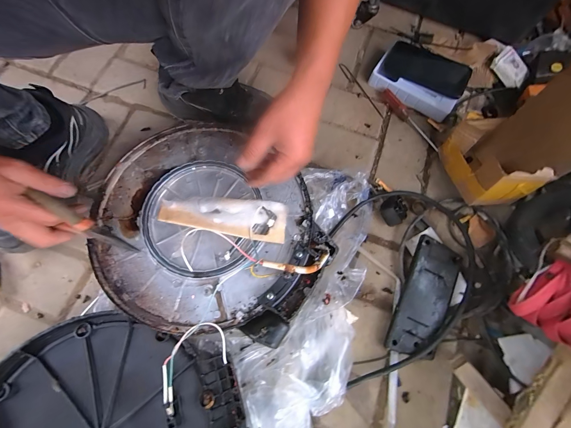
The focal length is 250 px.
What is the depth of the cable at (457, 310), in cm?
40.2
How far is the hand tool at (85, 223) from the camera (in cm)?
30.7
